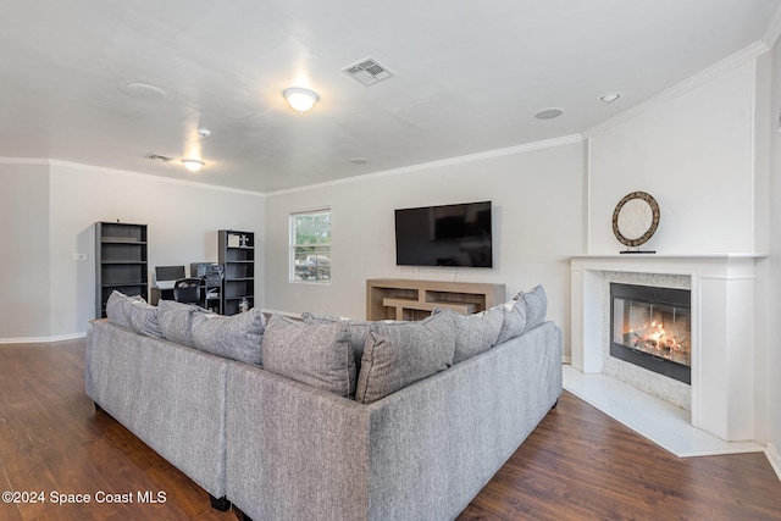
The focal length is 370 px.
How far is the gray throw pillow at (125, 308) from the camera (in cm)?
266.6
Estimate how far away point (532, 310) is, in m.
2.705
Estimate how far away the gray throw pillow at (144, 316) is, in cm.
235.2
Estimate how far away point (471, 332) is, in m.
1.940
